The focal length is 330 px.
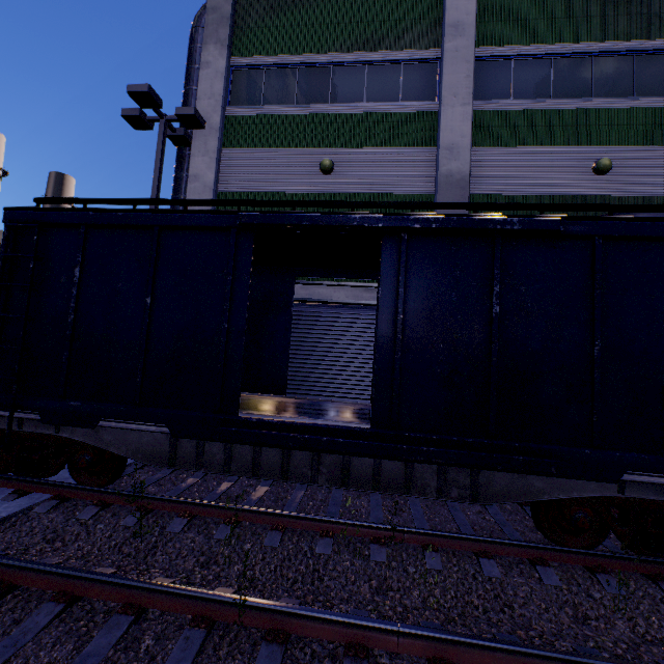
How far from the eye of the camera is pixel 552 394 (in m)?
4.58

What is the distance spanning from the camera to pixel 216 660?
2945mm

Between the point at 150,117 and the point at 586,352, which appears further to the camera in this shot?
the point at 150,117

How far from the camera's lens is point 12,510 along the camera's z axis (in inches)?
202

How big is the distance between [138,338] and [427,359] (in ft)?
15.0

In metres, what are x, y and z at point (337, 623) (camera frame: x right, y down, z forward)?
(0.06, 2.82, 3.22)

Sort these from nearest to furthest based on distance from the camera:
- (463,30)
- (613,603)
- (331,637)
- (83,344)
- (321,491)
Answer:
(331,637) → (613,603) → (83,344) → (321,491) → (463,30)

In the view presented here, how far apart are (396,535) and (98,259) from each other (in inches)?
257

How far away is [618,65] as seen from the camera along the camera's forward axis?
32.9 ft

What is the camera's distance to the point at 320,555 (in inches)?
182

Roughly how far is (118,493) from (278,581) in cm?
301

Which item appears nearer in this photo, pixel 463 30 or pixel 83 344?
pixel 83 344

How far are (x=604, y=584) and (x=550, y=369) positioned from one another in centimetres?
283

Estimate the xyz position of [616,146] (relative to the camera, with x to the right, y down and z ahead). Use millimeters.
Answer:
(8317, -5408, 9695)

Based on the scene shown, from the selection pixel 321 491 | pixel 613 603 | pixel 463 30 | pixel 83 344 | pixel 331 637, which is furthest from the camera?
pixel 463 30

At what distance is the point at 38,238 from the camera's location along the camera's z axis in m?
5.58

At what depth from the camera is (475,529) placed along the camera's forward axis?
563 centimetres

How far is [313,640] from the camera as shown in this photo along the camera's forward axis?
3.21 m

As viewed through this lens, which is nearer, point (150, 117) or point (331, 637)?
point (331, 637)

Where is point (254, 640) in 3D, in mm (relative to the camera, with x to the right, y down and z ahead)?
(-737, 2942, 3164)

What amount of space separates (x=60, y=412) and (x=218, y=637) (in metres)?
4.30

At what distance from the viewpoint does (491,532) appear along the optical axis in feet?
18.2

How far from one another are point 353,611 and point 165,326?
4605 mm
